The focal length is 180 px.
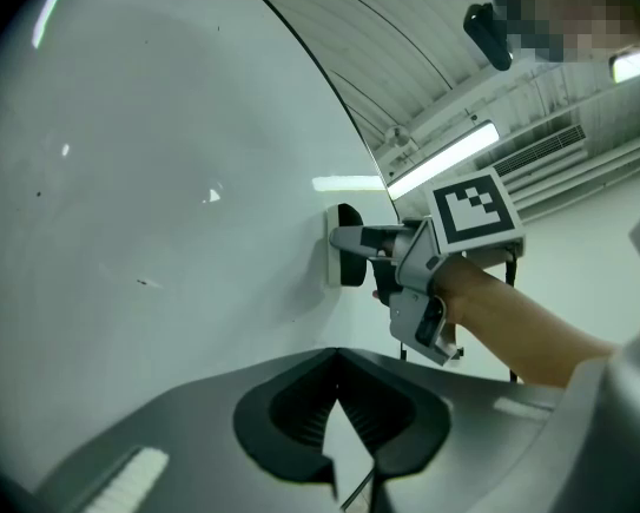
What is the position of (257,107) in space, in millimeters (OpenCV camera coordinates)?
(-67, -152, 151)

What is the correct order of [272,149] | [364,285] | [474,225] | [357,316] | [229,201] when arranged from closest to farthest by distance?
[474,225]
[229,201]
[272,149]
[357,316]
[364,285]

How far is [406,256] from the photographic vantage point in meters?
0.13

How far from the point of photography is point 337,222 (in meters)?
0.24

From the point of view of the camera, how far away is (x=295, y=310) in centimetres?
16.8

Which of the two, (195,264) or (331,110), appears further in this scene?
(331,110)

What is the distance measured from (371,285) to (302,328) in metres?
0.21

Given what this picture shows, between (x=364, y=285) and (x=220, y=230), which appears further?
(x=364, y=285)

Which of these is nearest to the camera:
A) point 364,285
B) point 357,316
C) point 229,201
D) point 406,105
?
point 229,201

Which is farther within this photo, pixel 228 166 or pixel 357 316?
pixel 357 316

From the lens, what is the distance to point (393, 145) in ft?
3.38

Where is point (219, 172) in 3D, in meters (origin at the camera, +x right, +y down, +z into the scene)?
(-0.075, -0.062, 0.120)

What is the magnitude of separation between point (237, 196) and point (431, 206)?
0.15m

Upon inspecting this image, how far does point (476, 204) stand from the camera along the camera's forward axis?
0.10 meters

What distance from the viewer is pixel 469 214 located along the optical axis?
0.323ft

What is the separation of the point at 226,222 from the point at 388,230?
133mm

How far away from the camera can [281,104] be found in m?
0.18

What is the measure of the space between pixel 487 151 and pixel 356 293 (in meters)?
1.88

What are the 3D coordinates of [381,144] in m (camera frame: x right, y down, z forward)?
(0.518, -0.999, 1.373)

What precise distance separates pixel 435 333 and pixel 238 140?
23.1cm

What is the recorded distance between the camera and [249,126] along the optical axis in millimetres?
143

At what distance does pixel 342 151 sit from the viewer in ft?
1.00
